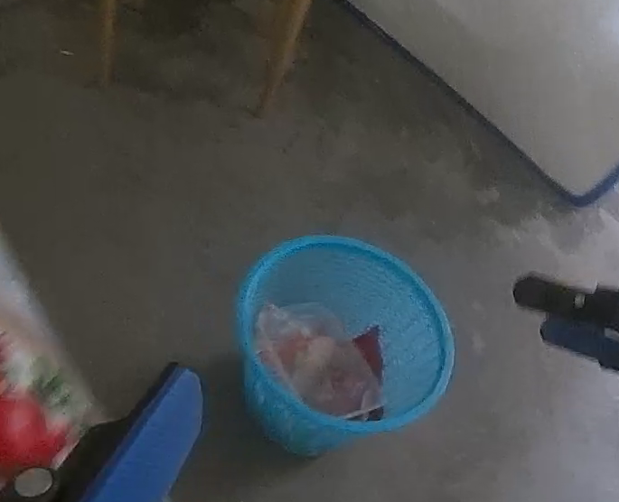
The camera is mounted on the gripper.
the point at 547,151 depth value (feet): 4.2
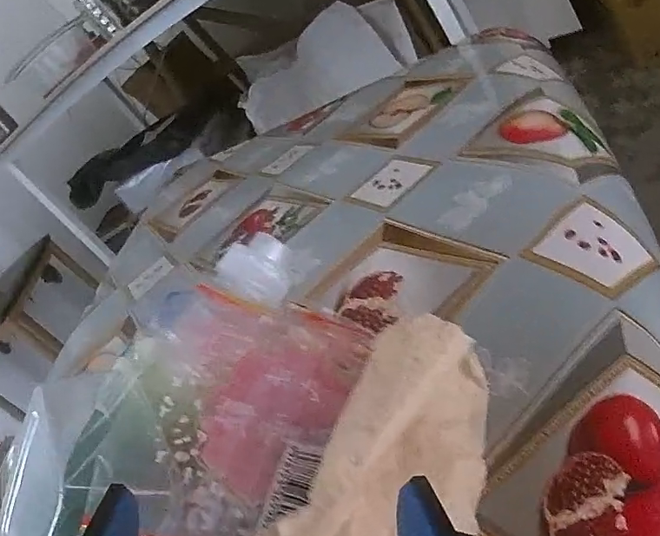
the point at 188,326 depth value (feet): 0.8
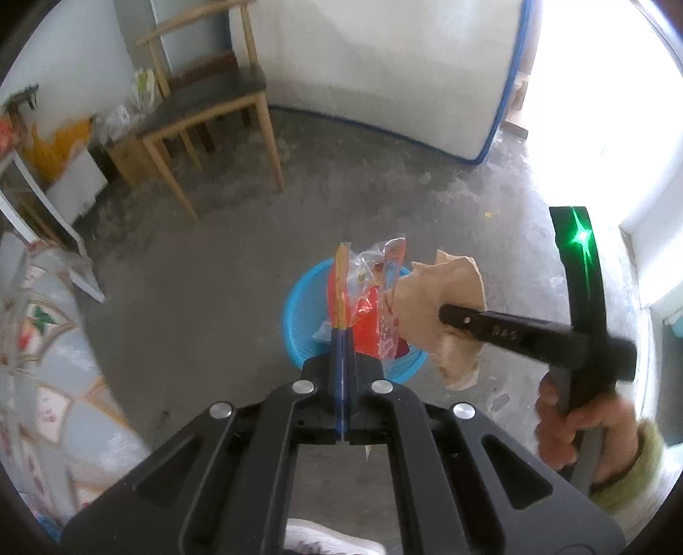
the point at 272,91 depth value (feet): 3.9
